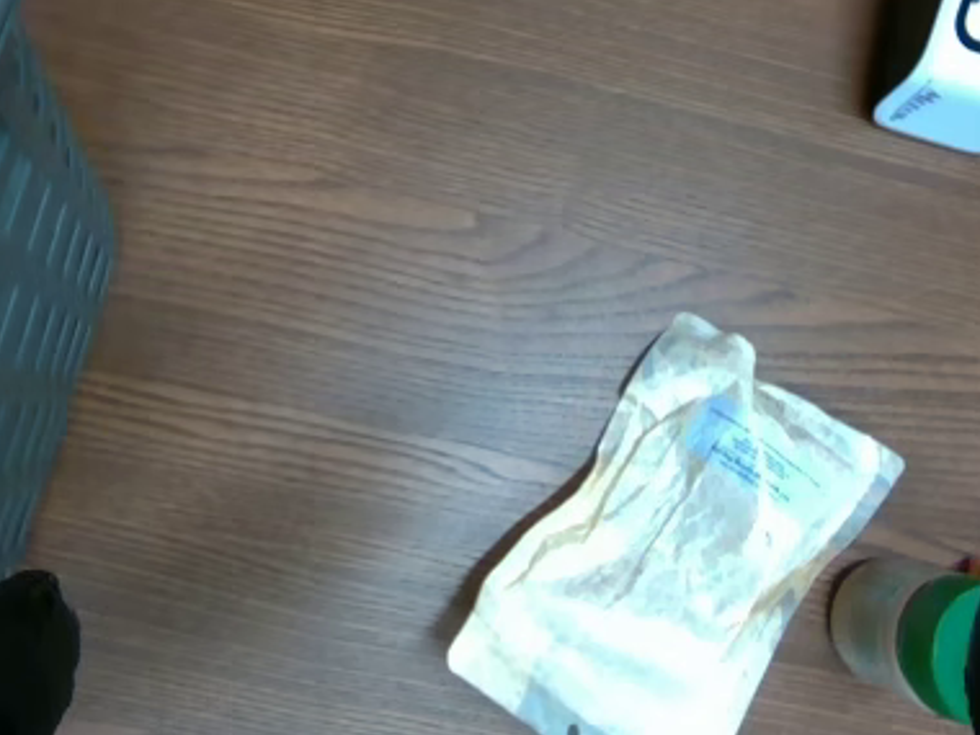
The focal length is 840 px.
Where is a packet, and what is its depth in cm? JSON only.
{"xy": [643, 594], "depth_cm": 41.4}
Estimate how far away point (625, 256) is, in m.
0.465
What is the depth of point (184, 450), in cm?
41.7
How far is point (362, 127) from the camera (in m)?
0.454
